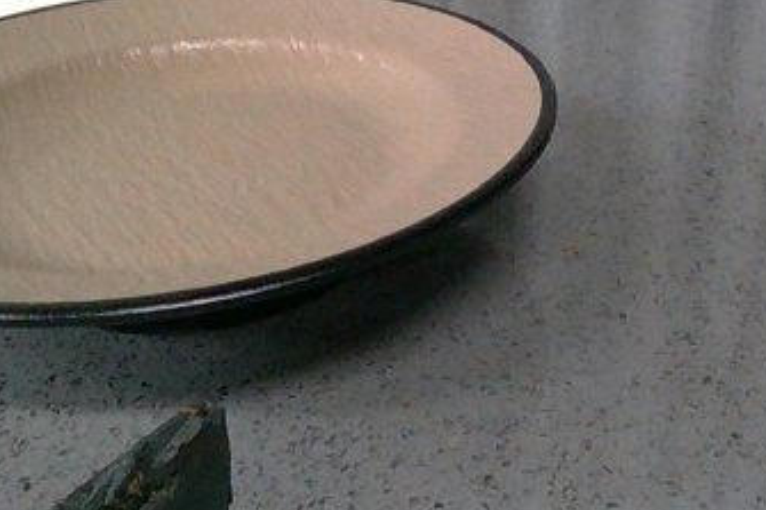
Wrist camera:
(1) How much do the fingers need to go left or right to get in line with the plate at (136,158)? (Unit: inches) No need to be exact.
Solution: 5 inches left
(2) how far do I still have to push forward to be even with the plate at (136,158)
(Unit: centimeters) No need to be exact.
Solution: About 20 centimeters
